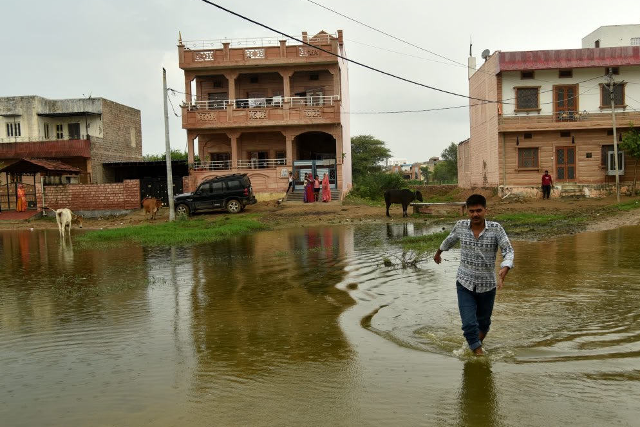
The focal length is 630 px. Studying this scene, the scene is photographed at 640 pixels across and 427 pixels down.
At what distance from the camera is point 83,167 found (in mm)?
44896

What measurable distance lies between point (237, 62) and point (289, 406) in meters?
33.4

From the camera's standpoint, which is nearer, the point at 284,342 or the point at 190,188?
the point at 284,342

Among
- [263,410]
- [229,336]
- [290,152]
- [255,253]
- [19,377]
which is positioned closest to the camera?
[263,410]

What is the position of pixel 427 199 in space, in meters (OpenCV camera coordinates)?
(7.89, -1.03, 46.38)

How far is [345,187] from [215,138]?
8367mm

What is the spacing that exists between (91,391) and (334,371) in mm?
2157

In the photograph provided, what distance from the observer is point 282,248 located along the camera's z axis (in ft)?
55.6

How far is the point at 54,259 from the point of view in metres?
16.4

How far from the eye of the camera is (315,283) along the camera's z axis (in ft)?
36.1

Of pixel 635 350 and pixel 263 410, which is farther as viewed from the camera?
pixel 635 350

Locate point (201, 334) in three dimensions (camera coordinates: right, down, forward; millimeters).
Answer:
(-1405, 1441, 7490)

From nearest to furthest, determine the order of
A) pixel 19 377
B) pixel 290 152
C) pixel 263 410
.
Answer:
pixel 263 410, pixel 19 377, pixel 290 152

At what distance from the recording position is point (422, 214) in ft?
89.6

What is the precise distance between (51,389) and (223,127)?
31531 millimetres

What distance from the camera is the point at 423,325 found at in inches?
303

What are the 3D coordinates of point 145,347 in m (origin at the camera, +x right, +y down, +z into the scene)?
(-1.91, 1.47, 6.91)

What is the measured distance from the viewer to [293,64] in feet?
119

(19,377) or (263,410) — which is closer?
(263,410)

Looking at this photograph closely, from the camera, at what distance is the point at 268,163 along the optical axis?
3717cm

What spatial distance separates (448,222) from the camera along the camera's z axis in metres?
23.5

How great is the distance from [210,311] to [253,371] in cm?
302

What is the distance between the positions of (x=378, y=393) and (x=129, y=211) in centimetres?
3136
